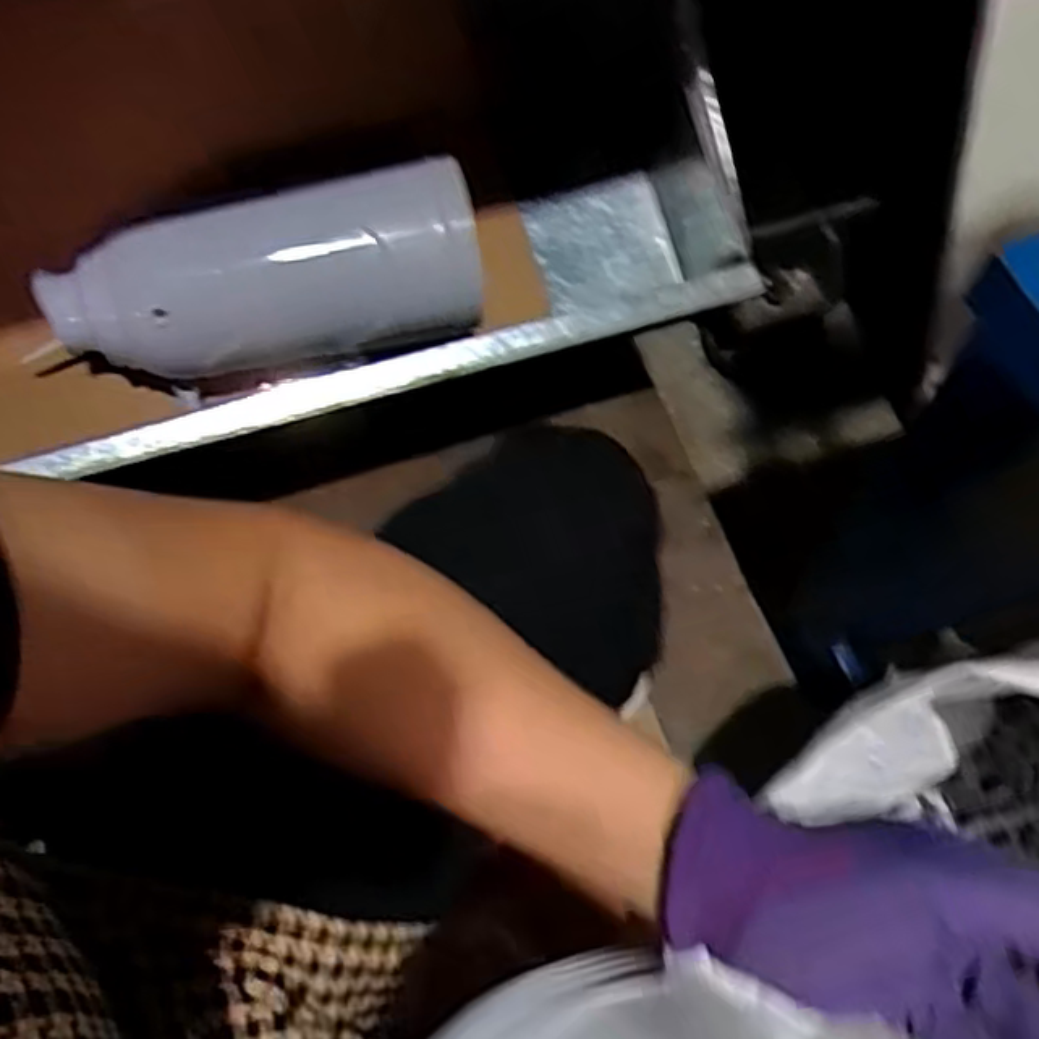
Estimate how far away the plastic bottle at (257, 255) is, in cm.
83.2
